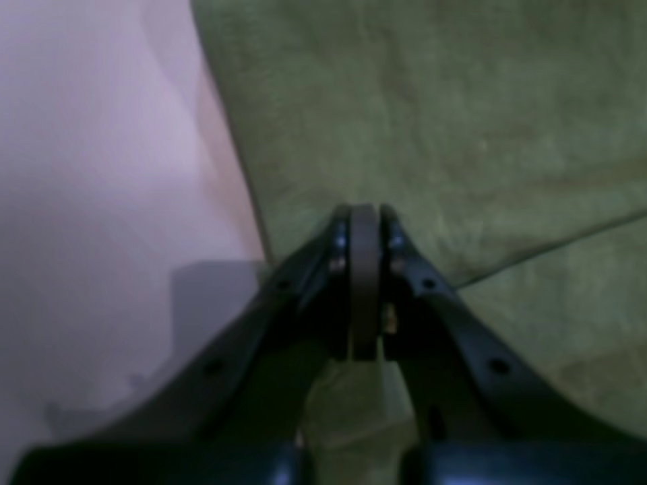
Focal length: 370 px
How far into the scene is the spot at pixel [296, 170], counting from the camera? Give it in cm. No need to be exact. ~13 cm
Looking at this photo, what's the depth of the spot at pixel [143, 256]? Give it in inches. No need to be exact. ~5 in
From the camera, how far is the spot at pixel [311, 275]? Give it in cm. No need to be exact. ~9 cm
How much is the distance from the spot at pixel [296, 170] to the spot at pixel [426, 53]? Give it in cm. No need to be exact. ~6 cm
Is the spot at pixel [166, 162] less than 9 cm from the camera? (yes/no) no
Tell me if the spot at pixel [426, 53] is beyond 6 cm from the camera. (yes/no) yes
